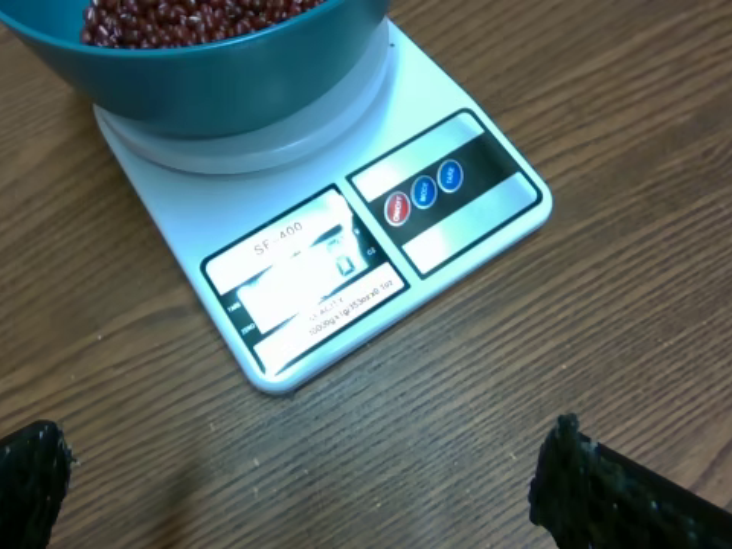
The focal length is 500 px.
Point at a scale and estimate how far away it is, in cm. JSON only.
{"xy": [333, 212], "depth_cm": 21.1}
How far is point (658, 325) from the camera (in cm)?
20.5
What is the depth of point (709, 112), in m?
0.245
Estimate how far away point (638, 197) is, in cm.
22.8
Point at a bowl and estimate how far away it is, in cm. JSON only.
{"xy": [218, 89], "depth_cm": 15.9}
